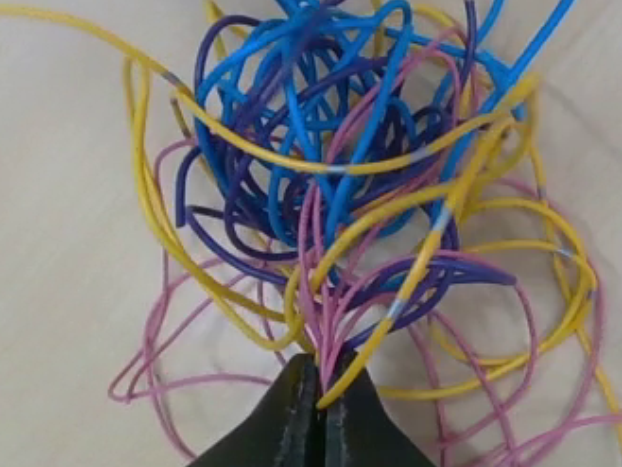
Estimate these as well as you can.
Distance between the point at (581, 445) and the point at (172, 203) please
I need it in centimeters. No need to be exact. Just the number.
12
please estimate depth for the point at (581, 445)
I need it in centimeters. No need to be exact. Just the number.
15
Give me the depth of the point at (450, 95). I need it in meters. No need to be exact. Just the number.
0.17
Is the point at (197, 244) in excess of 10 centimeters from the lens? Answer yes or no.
yes
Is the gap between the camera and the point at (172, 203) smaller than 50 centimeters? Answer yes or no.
yes
